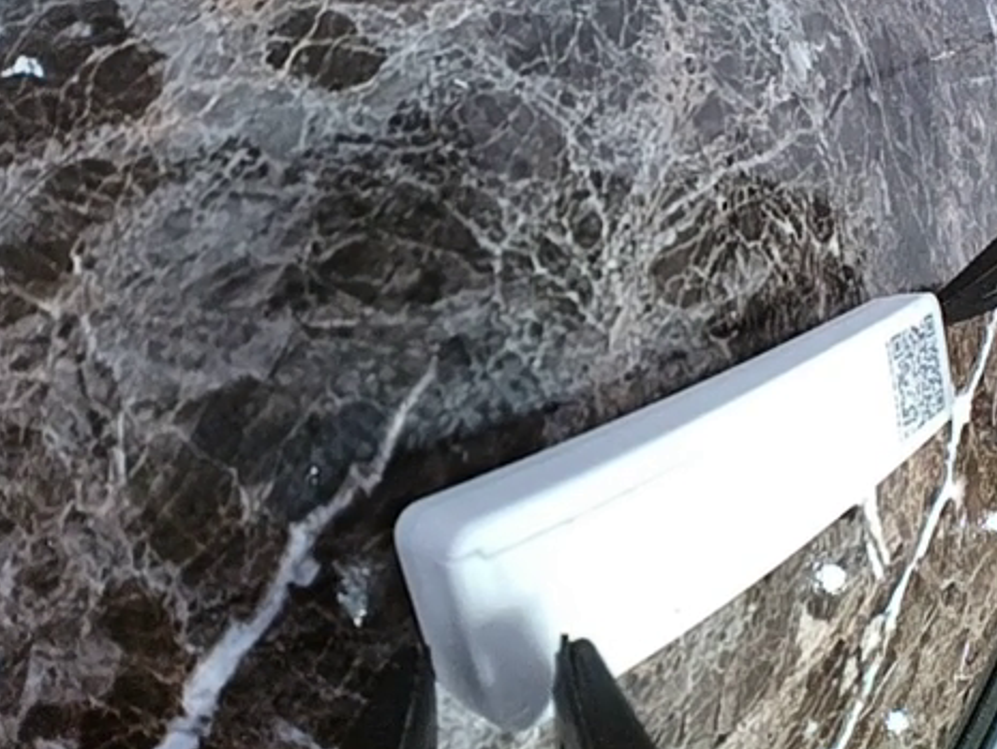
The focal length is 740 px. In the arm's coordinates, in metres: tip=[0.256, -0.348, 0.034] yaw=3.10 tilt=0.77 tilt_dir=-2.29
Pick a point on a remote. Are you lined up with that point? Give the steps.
Remote: at (712, 473)
Going straight down, the gripper lands at: (496, 672)
Error right in the picture ≈ 0.041 m
Error up in the picture ≈ 0.025 m
Picture right, in the arm's axes = (cos(yaw), sin(yaw)) = (cos(3.10), sin(3.10)) = (-0.999, 0.042)
Picture up, in the arm's axes = (-sin(yaw), cos(yaw)) = (-0.042, -0.999)
Move = error right × picture right + error up × picture up = 0.041 × (-0.999, 0.042) + 0.025 × (-0.042, -0.999) = (-0.042, -0.023) m
New position = tip + move = (0.256, -0.348) + (-0.042, -0.023) = (0.214, -0.371) m
Distance to move = √((-0.042)² + (-0.023)²) = 0.048 m
Lined up (within 0.02 m)? 0.048 ≥ 0.02, so no
